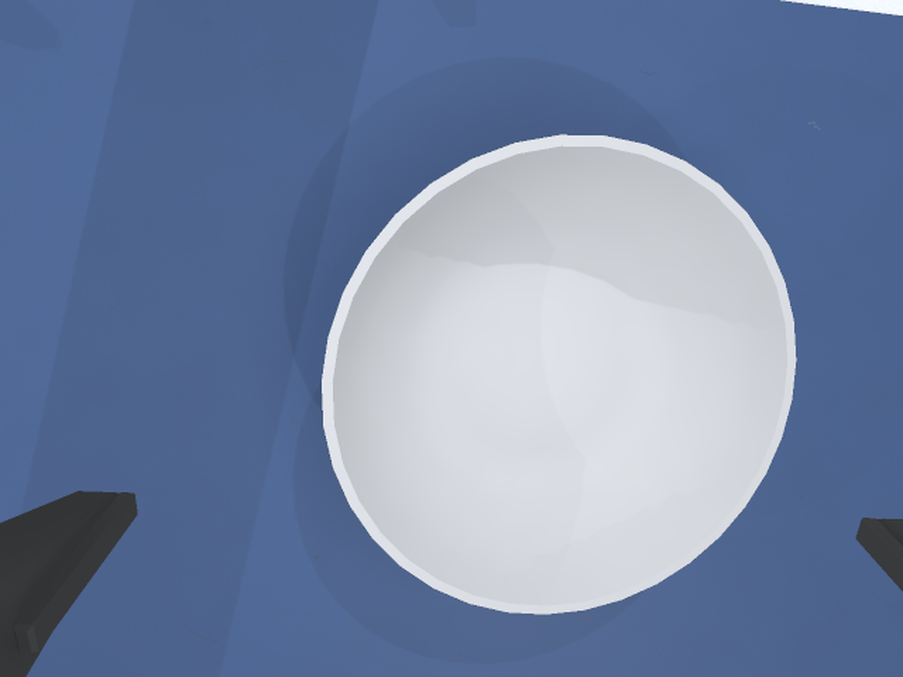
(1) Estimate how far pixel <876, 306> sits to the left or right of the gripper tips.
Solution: The left-right offset of pixel <876, 306> with respect to the end effector is 15.3 centimeters to the right.
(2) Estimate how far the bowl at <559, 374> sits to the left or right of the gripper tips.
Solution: The left-right offset of the bowl at <559, 374> with respect to the end effector is 3.0 centimeters to the right.
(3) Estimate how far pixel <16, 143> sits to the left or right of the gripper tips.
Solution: The left-right offset of pixel <16, 143> with respect to the end effector is 13.2 centimeters to the left.
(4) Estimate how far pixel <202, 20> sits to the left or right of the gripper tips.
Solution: The left-right offset of pixel <202, 20> with respect to the end effector is 7.9 centimeters to the left.
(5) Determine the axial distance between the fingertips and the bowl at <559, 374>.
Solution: In the gripper's forward direction, the gap from the tips to the bowl at <559, 374> measures 12.8 centimeters.
